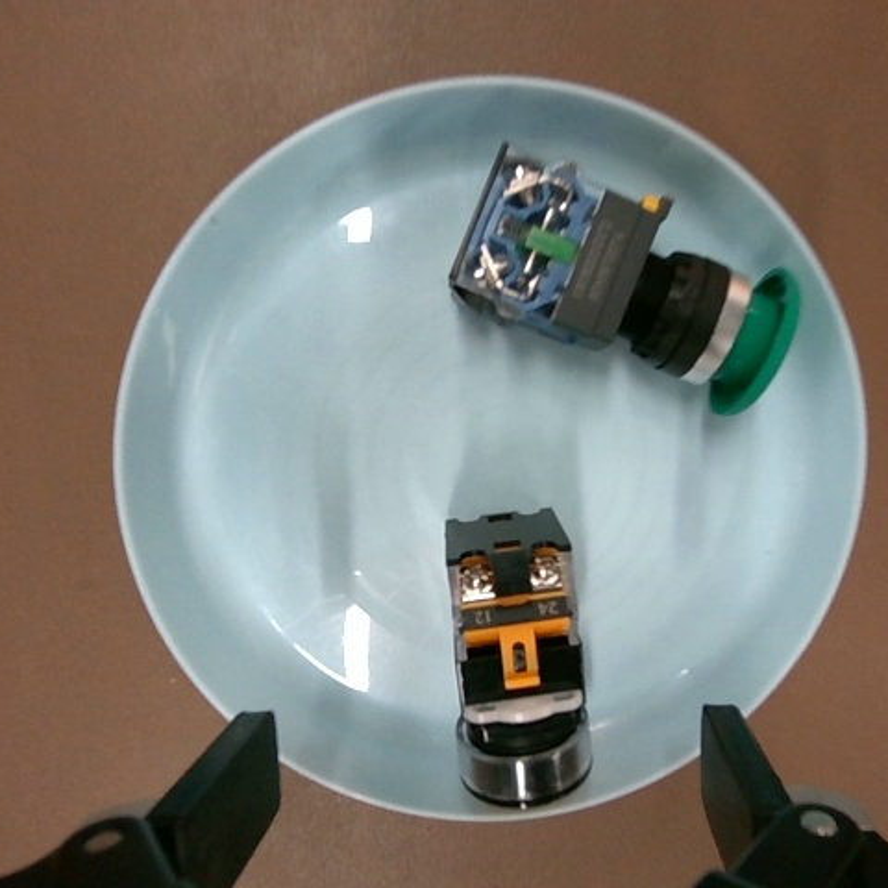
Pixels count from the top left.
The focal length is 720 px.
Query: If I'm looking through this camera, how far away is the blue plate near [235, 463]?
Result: ~0.182 meters
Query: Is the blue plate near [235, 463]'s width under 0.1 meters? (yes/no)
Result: no
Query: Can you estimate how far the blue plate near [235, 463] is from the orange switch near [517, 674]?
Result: ~0.088 meters
